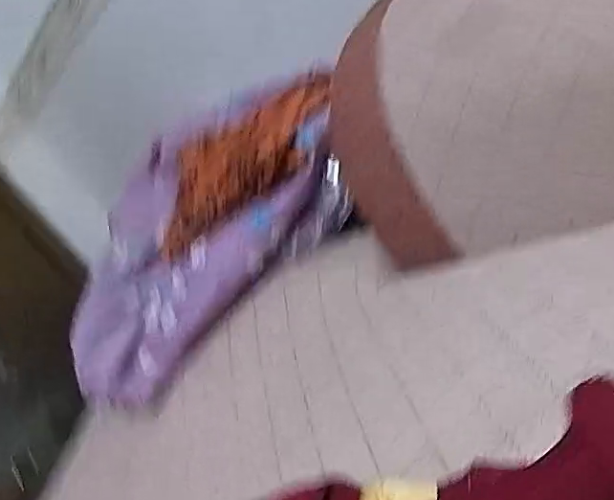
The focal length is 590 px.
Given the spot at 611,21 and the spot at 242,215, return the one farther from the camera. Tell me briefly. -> The spot at 242,215 is more distant.
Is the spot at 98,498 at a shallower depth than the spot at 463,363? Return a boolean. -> false
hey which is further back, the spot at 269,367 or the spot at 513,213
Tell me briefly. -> The spot at 269,367 is farther.
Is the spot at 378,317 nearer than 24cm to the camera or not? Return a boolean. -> false
